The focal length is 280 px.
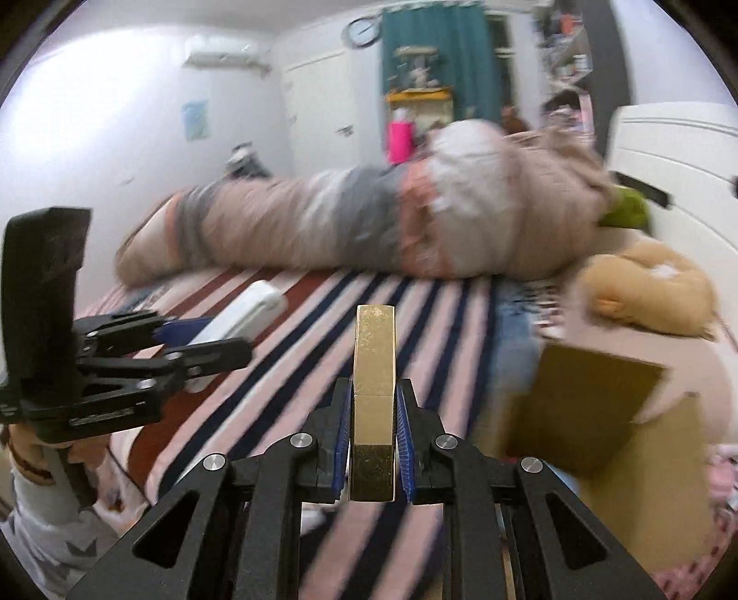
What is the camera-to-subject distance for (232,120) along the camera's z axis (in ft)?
7.025

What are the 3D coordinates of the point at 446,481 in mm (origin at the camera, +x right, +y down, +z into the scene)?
(21, 47, 68)

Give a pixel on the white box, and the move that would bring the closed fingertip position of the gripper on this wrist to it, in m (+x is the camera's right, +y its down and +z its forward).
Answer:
(245, 314), offset (-0.076, -0.037, 0.029)

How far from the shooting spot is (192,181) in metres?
1.987

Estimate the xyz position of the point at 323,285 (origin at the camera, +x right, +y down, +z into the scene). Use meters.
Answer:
(-0.112, -0.072, 0.673)

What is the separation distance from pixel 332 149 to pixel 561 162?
3036 millimetres

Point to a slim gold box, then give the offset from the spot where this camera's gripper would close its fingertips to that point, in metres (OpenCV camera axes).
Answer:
(372, 393), offset (0.000, -0.005, -0.017)

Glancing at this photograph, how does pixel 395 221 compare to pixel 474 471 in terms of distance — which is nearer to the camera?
pixel 474 471

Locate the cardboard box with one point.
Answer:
[600, 439]

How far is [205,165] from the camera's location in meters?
2.058

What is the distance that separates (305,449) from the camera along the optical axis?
0.075 m

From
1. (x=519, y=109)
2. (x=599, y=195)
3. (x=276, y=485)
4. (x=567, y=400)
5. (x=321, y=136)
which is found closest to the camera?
(x=276, y=485)

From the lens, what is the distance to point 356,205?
1.977ft

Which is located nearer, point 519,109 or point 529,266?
point 529,266

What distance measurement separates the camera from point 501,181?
44.8 cm

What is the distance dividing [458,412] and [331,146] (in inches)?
130.58

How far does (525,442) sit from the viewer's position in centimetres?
25.8

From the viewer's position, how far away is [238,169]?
206.1 centimetres

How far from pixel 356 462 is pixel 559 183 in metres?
0.599

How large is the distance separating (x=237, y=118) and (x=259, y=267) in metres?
2.607
